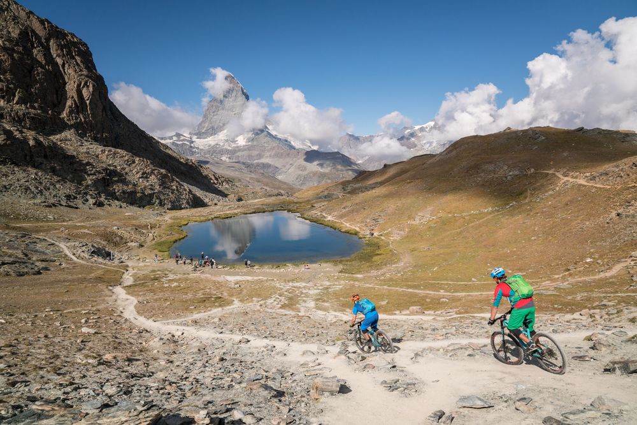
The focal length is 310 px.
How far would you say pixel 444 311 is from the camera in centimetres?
2859

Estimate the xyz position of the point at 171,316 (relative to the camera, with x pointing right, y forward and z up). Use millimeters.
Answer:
(-14127, 30125, -10008)

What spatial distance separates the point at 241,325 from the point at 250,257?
52.9 m

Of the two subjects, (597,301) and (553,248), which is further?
(553,248)

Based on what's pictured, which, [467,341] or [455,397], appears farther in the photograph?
[467,341]

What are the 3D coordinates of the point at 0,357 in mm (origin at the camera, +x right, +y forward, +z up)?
(-15383, 15203, -6991)

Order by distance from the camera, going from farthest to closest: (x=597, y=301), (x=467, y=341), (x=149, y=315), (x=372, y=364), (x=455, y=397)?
(x=149, y=315), (x=597, y=301), (x=467, y=341), (x=372, y=364), (x=455, y=397)

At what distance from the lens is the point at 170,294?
4150cm

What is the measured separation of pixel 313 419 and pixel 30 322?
24.6m

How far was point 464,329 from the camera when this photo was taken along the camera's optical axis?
2138 centimetres

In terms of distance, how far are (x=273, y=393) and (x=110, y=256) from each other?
72184 mm

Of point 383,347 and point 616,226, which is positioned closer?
point 383,347

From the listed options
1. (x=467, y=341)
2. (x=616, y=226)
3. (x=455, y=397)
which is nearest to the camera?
(x=455, y=397)

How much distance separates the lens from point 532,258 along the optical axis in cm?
4159

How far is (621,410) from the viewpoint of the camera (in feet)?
27.8

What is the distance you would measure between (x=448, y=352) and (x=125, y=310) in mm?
30642

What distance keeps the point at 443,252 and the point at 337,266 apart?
65.3 ft

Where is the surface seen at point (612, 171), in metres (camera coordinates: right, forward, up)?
(53.69, 57.44, 7.56)

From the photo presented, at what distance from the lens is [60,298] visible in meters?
32.3

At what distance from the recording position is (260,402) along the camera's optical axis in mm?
11445

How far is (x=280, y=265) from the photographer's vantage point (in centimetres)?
6656

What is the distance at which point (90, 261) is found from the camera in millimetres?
59938

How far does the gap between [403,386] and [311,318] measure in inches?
683
